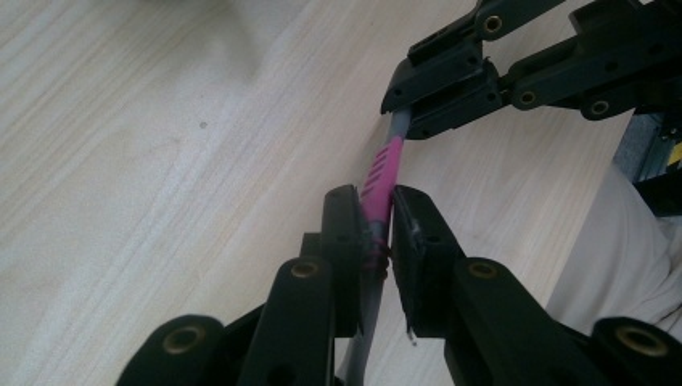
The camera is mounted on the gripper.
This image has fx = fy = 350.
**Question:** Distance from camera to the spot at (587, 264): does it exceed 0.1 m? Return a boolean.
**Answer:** True

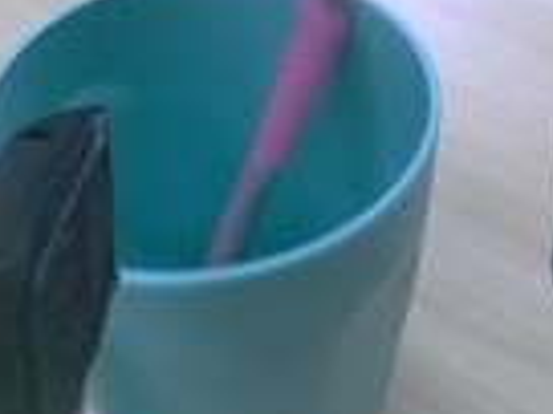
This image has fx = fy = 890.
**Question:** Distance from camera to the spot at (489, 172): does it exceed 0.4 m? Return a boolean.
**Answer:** False

